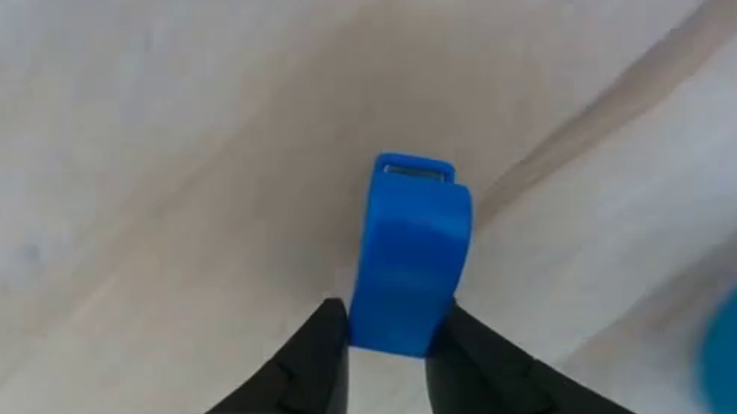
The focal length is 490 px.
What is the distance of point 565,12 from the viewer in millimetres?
102

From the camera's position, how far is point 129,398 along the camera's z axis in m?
0.119

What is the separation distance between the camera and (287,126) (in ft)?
0.341

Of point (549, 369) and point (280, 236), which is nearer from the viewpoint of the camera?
point (549, 369)

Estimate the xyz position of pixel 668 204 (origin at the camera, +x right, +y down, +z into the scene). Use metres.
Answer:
(0.068, -0.001, 0.114)

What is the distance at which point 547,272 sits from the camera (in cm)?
11.6

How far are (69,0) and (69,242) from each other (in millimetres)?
52

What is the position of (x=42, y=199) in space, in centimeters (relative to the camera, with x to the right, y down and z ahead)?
(-7.4, -0.2, 10.4)

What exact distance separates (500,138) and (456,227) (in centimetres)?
3.5

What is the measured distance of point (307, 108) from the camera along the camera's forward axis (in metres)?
0.103

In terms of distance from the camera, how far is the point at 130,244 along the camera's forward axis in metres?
0.108

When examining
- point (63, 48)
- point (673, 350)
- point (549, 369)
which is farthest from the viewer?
point (673, 350)

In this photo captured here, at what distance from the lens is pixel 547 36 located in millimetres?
103

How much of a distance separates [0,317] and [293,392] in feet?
0.305

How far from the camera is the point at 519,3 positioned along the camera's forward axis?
0.101 metres

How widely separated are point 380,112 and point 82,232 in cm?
7.3

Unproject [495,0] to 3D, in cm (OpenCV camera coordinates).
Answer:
(2.5, -4.1, 10.0)

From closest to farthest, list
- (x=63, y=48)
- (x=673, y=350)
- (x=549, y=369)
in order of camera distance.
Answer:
1. (x=549, y=369)
2. (x=63, y=48)
3. (x=673, y=350)

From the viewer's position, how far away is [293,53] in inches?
3.94

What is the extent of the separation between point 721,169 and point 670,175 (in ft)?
0.037

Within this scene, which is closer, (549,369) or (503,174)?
(549,369)

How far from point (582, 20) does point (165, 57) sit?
0.280 feet

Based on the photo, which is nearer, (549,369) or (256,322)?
(549,369)
